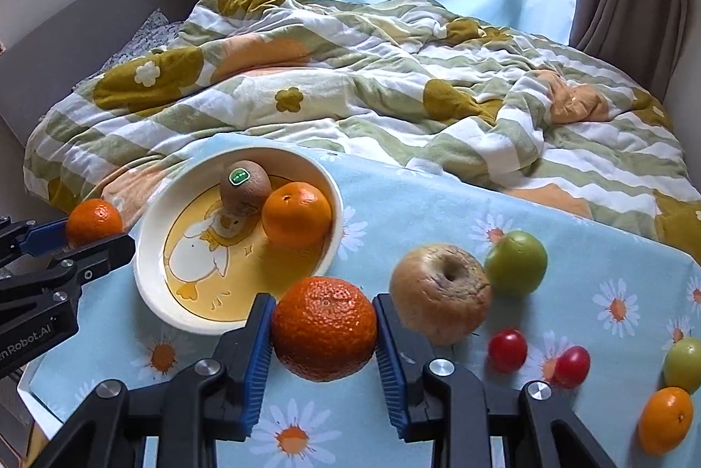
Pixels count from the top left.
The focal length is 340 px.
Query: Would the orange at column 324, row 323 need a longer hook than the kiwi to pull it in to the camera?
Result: No
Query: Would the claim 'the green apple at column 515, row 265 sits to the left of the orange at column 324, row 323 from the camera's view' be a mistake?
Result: Yes
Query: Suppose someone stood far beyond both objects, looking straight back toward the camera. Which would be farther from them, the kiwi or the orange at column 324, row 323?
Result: The orange
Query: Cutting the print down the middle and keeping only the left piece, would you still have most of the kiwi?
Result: Yes
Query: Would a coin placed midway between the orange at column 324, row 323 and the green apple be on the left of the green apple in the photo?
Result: Yes
